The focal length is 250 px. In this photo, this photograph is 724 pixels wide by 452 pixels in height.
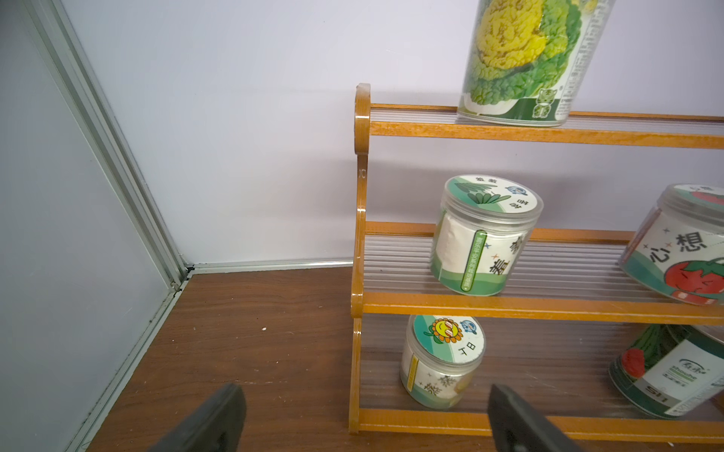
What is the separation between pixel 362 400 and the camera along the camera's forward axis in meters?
0.319

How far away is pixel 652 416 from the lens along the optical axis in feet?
0.999

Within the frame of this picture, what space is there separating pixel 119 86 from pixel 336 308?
45.0 cm

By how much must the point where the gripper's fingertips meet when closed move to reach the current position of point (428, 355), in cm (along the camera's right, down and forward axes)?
(6.8, 5.4, 16.5)

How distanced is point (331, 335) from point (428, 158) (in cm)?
32.8

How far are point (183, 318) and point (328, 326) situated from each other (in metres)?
0.241

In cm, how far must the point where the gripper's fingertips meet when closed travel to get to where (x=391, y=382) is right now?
27.1

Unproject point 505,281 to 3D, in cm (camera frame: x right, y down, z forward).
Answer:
(13.6, 3.2, 24.1)

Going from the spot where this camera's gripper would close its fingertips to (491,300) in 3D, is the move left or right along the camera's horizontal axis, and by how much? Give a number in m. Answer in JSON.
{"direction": "right", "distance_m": 0.121}

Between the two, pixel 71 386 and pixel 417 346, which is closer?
pixel 417 346

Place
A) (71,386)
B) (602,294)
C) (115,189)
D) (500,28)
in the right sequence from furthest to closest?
(115,189)
(71,386)
(602,294)
(500,28)

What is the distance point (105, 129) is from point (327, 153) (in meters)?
0.323

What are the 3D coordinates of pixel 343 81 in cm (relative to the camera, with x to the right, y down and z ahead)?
(-2.8, -22.9, 37.8)

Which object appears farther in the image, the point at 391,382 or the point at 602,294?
the point at 391,382

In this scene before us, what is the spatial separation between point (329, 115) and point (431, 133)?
0.268 metres

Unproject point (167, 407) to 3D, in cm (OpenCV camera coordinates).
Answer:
(-24.0, 18.7, 31.3)

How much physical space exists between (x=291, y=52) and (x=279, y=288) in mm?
353

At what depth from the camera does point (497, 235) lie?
8.33 inches

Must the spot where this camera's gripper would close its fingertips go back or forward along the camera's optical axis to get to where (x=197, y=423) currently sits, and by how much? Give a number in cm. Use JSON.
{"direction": "back", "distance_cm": 2.1}

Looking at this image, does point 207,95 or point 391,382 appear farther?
point 207,95

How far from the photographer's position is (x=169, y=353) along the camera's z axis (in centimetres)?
37.0

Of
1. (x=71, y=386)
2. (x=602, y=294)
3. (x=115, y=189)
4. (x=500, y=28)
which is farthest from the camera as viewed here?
(x=115, y=189)

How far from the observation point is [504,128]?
0.184 m

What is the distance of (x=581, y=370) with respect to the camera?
34.8 cm

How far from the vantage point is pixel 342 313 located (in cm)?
42.8

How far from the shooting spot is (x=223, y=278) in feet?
1.619

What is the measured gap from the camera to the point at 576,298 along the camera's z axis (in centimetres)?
25.1
